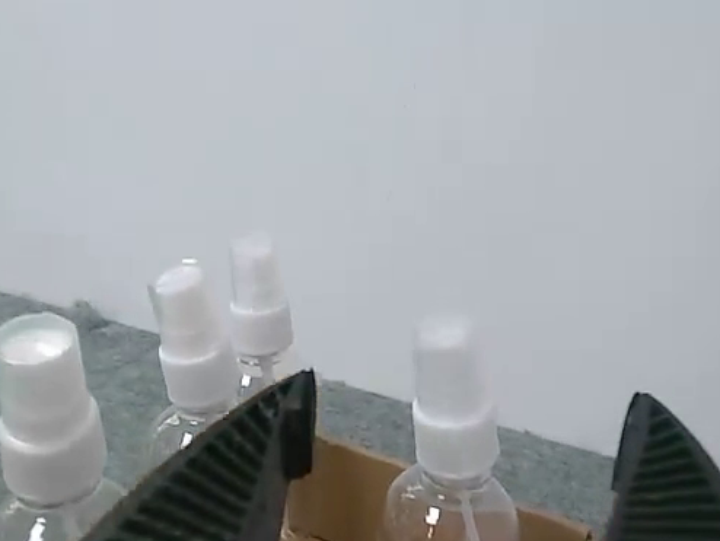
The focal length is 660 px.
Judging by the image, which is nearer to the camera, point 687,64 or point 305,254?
point 687,64

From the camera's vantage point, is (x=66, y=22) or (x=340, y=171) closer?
(x=340, y=171)

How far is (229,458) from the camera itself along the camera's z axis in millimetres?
100

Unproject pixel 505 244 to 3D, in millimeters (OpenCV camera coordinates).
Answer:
(82, -15, 367)

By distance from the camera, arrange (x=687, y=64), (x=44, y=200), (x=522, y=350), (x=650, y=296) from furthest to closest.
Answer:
(x=44, y=200) > (x=522, y=350) > (x=650, y=296) > (x=687, y=64)

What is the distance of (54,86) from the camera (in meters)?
0.47

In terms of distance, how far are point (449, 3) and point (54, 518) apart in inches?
11.72

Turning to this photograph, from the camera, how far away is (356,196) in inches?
15.69

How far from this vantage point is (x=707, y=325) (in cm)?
33.1

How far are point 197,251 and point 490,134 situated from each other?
220mm

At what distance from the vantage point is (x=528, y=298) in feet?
1.21

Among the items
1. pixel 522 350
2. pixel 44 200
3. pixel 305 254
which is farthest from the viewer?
pixel 44 200

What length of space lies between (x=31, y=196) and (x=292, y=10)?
263 millimetres

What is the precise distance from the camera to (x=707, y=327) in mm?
331

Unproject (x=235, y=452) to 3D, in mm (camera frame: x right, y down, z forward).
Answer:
(-19, 28, 102)

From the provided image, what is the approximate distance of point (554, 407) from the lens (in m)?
0.38

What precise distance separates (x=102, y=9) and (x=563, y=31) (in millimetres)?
301

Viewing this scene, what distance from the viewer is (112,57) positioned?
447 mm

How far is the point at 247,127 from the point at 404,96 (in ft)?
0.35

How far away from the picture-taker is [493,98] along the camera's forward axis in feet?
1.14

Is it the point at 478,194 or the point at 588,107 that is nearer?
the point at 588,107

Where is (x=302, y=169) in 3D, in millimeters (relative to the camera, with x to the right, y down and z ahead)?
(-36, -63, 408)

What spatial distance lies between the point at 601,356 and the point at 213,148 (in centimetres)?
27.2
